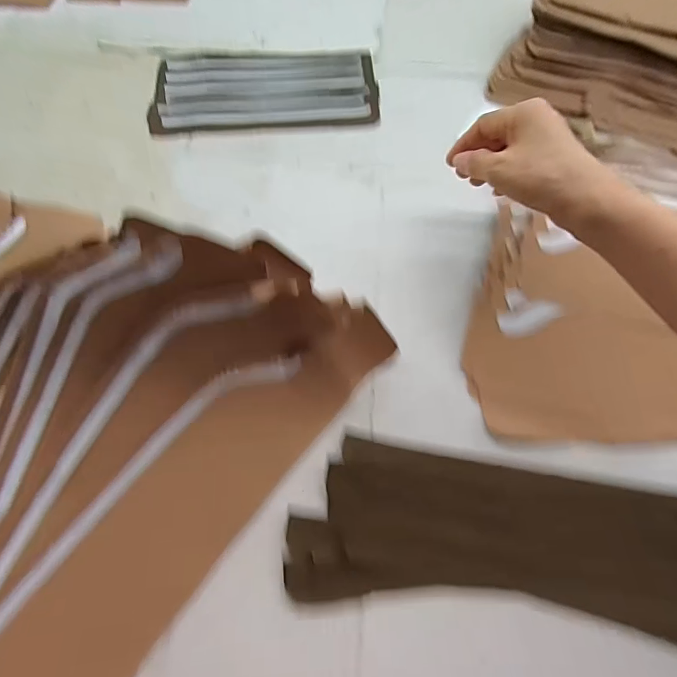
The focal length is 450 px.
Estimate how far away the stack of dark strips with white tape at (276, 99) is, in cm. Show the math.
Endpoints: (153, 97), (378, 86)
Actual size: about 27.0 cm
Size in pixels = sqrt((378 - 153)^2 + (97 - 86)^2) = 225 px
Distance = focal length * actual size / size in pixels = 450 * 27.0 / 225 = 54.0 cm
